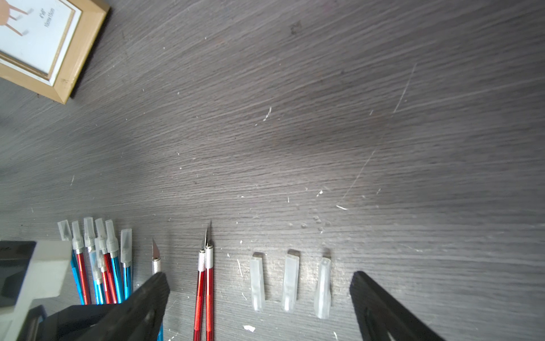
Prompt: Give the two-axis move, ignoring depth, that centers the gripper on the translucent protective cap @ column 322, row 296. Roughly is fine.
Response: The move is 2 inches to the right and 2 inches down.

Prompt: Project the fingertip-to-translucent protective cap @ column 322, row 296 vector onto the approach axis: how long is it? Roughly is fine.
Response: Approximately 1 inch.

